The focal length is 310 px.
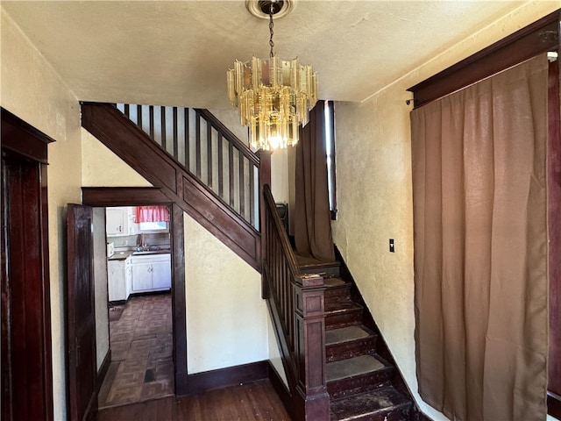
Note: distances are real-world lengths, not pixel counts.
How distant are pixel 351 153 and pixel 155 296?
18.0 feet

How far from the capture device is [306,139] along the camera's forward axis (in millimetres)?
3873

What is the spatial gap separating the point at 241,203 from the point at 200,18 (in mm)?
2028

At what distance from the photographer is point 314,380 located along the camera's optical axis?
2.30 meters

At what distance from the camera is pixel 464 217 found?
6.19 feet

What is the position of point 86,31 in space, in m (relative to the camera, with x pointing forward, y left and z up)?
(1.65, 1.02, 0.94)

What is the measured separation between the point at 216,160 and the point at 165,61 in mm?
1676

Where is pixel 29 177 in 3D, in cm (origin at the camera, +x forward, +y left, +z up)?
(185, 147, 19)

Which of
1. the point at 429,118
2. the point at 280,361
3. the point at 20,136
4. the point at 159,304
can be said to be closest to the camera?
the point at 20,136

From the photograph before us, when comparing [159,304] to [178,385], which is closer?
[178,385]

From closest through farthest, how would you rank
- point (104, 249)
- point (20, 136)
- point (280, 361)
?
point (20, 136) < point (280, 361) < point (104, 249)

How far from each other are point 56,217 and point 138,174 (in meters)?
0.91

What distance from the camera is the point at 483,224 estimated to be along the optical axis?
1766mm

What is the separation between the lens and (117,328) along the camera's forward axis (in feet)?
16.1

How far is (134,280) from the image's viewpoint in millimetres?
6621

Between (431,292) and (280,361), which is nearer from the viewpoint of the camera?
(431,292)

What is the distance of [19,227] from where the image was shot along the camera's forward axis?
1831 mm

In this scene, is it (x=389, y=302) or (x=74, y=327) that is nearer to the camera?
(x=74, y=327)

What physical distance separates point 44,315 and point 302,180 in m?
2.91

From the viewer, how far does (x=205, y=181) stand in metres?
3.60

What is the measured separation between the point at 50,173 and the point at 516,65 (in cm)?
280

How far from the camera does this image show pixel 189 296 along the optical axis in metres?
3.14

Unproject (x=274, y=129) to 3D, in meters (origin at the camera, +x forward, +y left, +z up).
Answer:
(1.45, 0.03, 0.37)
